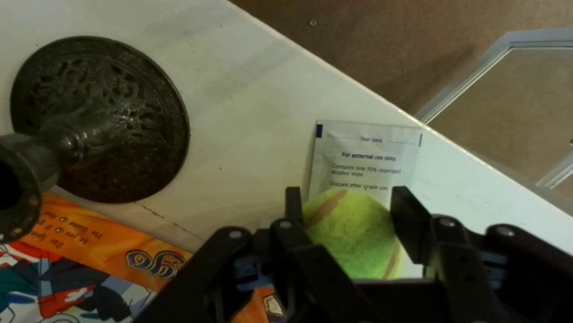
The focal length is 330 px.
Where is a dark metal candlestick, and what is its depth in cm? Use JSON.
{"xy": [103, 121], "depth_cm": 15.9}
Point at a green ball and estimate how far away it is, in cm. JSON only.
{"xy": [351, 233], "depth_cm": 15.1}
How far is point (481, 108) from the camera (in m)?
1.06
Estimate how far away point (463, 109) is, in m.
1.11
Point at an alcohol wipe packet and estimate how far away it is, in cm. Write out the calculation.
Location: (364, 154)
Edge pixels: (309, 160), (414, 168)
Apparent span = sqrt((414 - 309)^2 + (168 - 160)^2) = 105 px
True span ≈ 6.5 cm
Distance from the camera = focal length * true span / apparent span = 330 * 6.5 / 105 = 20.4 cm
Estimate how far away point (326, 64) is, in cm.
18.0
